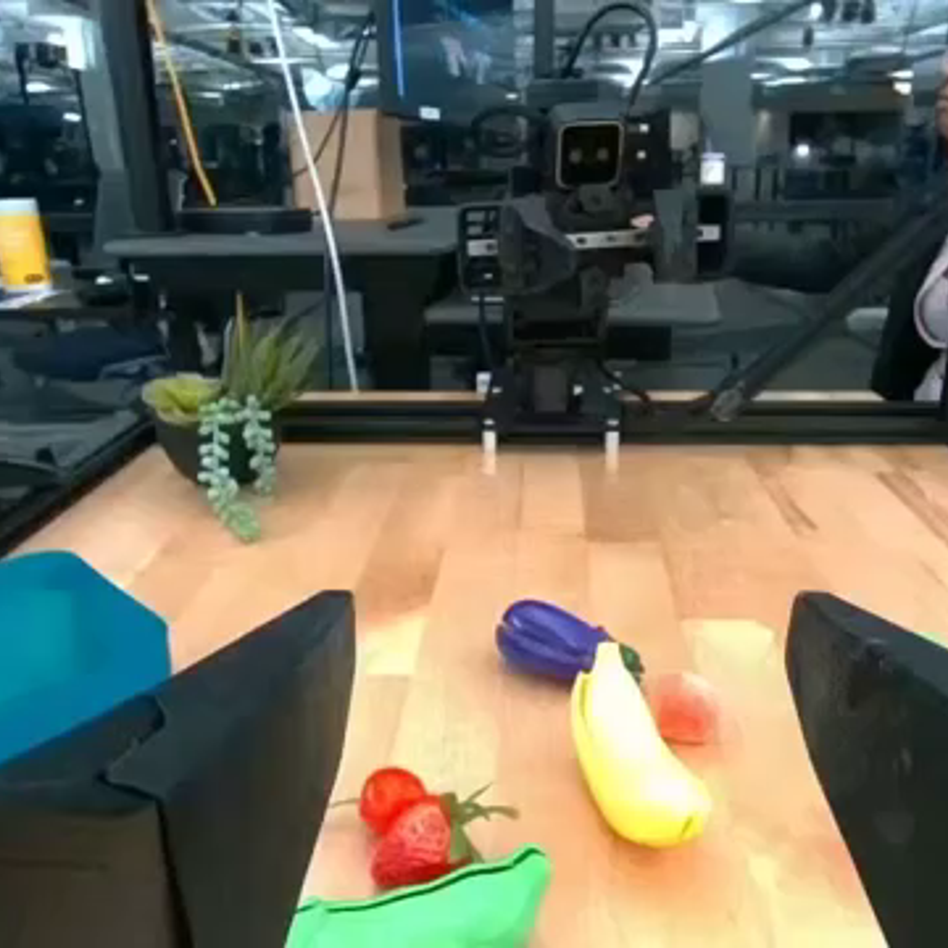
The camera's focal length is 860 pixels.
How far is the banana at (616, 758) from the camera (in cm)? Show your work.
Real span ≈ 3.1 cm
Edges: (586, 778), (657, 734)
Apparent span = √((657 − 586)² + (778 − 734)²) = 84 px
Depth = focal length × real span / apparent span = 860 × 3.1 / 84 = 31.7 cm
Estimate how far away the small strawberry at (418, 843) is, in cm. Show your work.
Real span ≈ 4.8 cm
Edges: (372, 865), (498, 806)
Apparent span = √((498 − 372)² + (865 − 806)²) = 139 px
Depth = focal length × real span / apparent span = 860 × 4.8 / 139 = 29.7 cm
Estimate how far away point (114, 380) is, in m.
3.04
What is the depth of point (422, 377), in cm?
106.0
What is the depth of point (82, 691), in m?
0.31
